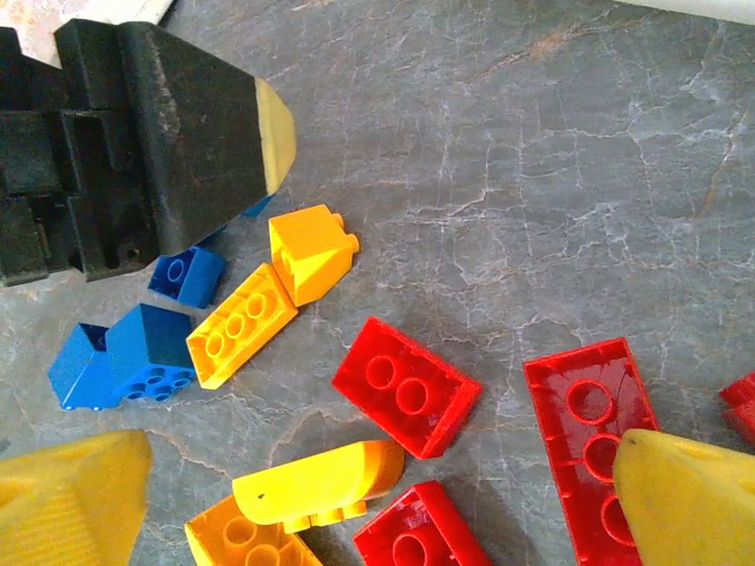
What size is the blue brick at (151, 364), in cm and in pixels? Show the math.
Real span ≈ 5.0 cm
Endpoints: (146, 305), (154, 398)
Apparent span = √((154 − 146)² + (398 − 305)²) = 93 px
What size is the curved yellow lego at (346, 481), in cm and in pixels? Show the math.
Real span ≈ 6.3 cm
Endpoints: (243, 513), (402, 465)
Apparent span = √((402 − 243)² + (513 − 465)²) = 166 px
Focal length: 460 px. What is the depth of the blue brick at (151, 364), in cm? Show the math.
Depth = focal length × real span / apparent span = 460 × 5.0 / 93 = 24.7 cm
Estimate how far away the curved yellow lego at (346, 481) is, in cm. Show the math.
Depth = focal length × real span / apparent span = 460 × 6.3 / 166 = 17.5 cm
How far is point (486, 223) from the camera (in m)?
0.194
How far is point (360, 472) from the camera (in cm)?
15.7
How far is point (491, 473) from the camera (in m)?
0.165
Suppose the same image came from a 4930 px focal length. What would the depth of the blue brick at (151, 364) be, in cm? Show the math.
Depth = focal length × real span / apparent span = 4930 × 5.0 / 93 = 265.1 cm
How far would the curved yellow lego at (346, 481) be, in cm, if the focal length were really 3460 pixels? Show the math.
Depth = focal length × real span / apparent span = 3460 × 6.3 / 166 = 131.3 cm
